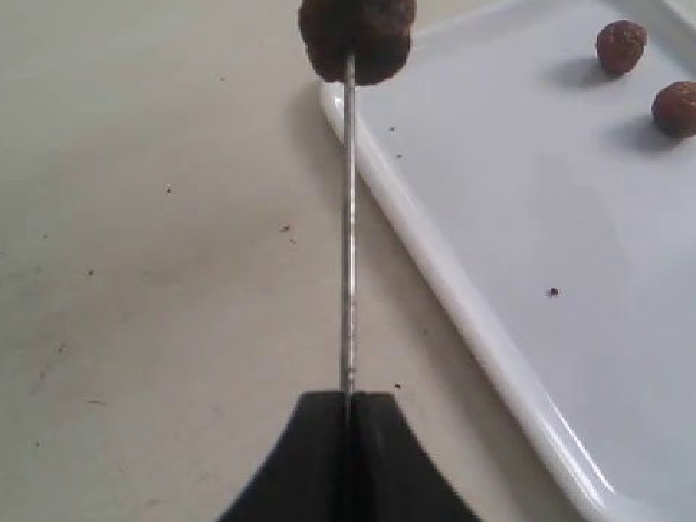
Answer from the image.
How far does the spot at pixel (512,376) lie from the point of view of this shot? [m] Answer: Estimated at 0.264 m.
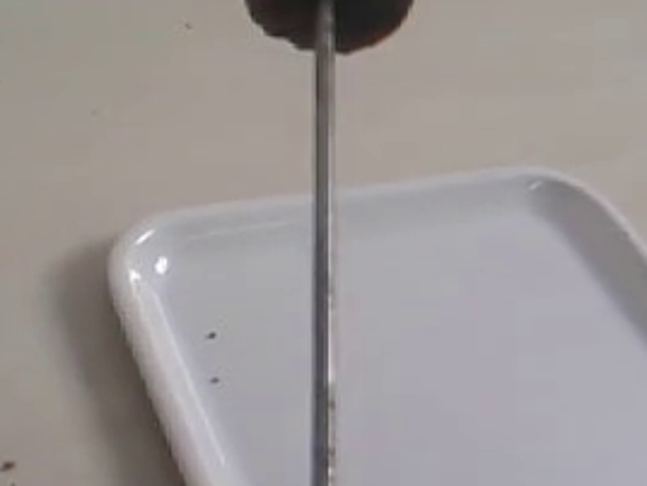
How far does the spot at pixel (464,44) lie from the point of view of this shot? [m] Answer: Estimated at 0.511 m.
